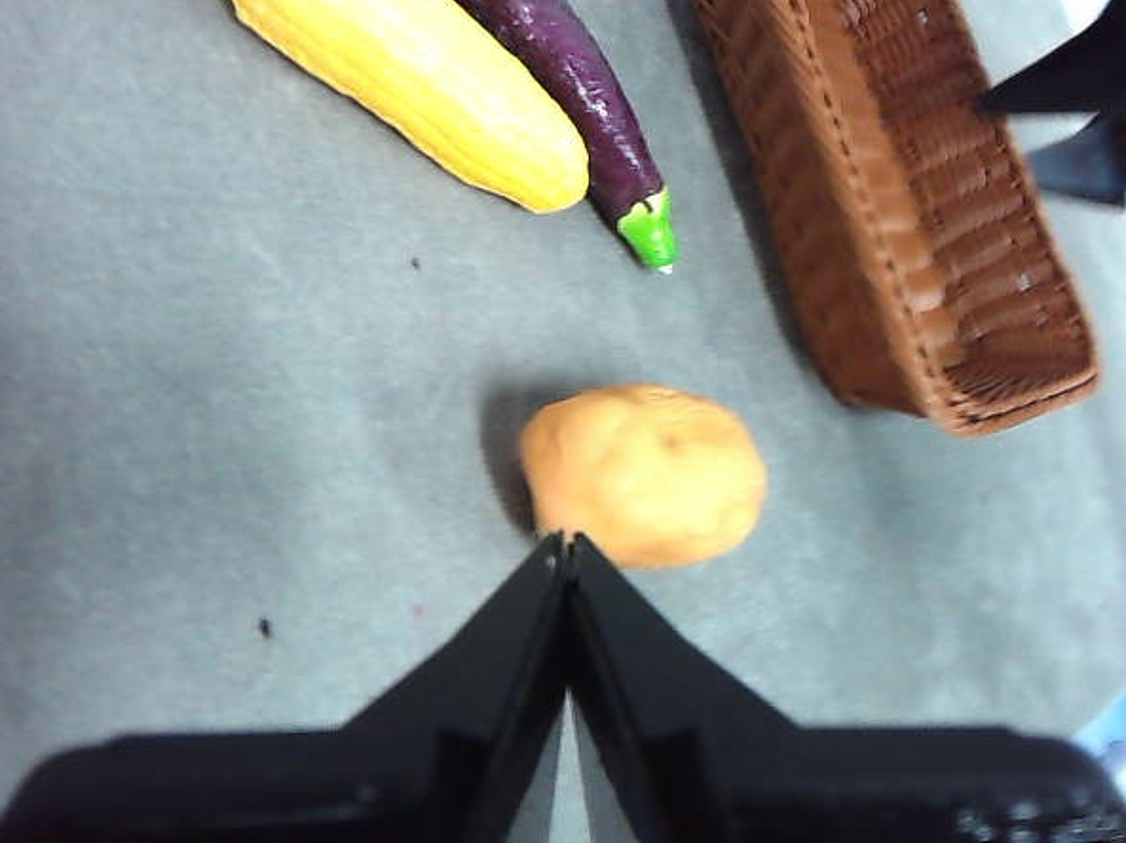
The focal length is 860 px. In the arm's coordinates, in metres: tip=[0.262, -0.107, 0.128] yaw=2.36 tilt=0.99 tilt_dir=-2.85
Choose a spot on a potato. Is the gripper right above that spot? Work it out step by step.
Potato: at (644, 475)
Where the gripper would land: (294, 667)
Gap right in the picture ~ 0.077 m
Gap up in the picture ~ 0.052 m
Picture right, in the arm's axes = (cos(yaw), sin(yaw)) = (cos(2.36), sin(2.36)) = (-0.710, 0.704)
Picture up, in the arm's axes = (-sin(yaw), cos(yaw)) = (-0.704, -0.710)
Move = gap right * picture right + gap up * picture up = 0.077 * (-0.710, 0.704) + 0.052 * (-0.704, -0.710) = (-0.091, 0.017) m
New position = tip + move = (0.262, -0.107) + (-0.091, 0.017) = (0.171, -0.090) m
Distance to move = sqrt((-0.091)**2 + 0.017**2) = 0.093 m
Lined up (within 0.02 m)? 0.093 >= 0.02, so no
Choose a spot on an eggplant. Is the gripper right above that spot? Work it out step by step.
Eggplant: at (547, 61)
Where the gripper would land: (294, 667)
Gap right in the picture ~ 0.051 m
Gap up in the picture ~ 0.208 m
Picture right, in the arm's axes = (cos(yaw), sin(yaw)) = (cos(2.36), sin(2.36)) = (-0.710, 0.704)
Picture up, in the arm's axes = (-sin(yaw), cos(yaw)) = (-0.704, -0.710)
Move = gap right * picture right + gap up * picture up = 0.051 * (-0.710, 0.704) + 0.208 * (-0.704, -0.710) = (-0.183, -0.112) m
New position = tip + move = (0.262, -0.107) + (-0.183, -0.112) = (0.079, -0.219) m
Distance to move = sqrt((-0.183)**2 + (-0.112)**2) = 0.215 m
Lined up (within 0.02 m)? 0.215 >= 0.02, so no
